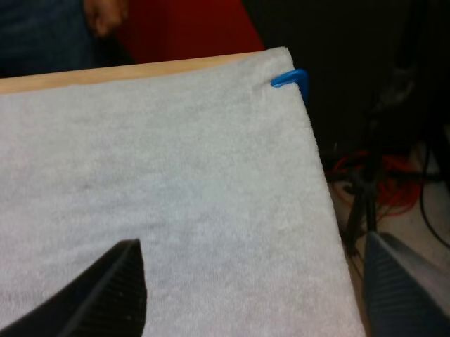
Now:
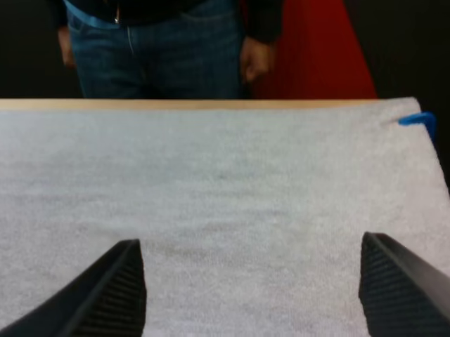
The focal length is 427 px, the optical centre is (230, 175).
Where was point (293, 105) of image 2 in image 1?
[158, 71]
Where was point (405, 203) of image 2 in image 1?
[282, 190]
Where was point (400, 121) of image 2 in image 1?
[272, 82]
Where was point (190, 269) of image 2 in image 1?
hidden
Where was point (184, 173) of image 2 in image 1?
[41, 187]
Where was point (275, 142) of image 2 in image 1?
[143, 128]
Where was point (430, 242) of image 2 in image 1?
[308, 235]
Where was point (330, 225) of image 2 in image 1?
[211, 232]
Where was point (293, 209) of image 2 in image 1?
[171, 217]
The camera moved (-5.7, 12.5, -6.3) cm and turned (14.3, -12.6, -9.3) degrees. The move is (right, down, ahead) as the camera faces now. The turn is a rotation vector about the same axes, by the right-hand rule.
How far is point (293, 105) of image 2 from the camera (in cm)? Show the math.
In image 1: (158, 71)
Lens distortion: small
Corrected for the turn = (158, 71) rotated by (-14.3, 12.6, 9.3) degrees = (262, 178)
Disparity in y = 178 - 105 = 73 px
Pixels from centre = 178 - 175 = 3 px
Depth = (focal length * move down - pixels from centre * move ahead) / disparity = (427 * 12.5 - 3 * (-6.3)) / 73 = (5337.5 - (-18.9)) / 73 = 5356.4 / 73 = 73.4 cm
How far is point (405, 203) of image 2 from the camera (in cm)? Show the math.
In image 1: (282, 190)
Lens distortion: small
Corrected for the turn = (282, 190) rotated by (-14.3, 12.6, 9.3) degrees = (374, 321)
Disparity in y = 321 - 203 = 118 px
Pixels from centre = 321 - 175 = 146 px
Depth = (focal length * move down - pixels from centre * move ahead) / disparity = (427 * 12.5 - 146 * (-6.3)) / 118 = (5337.5 - (-919.8)) / 118 = 6257.3 / 118 = 53.0 cm
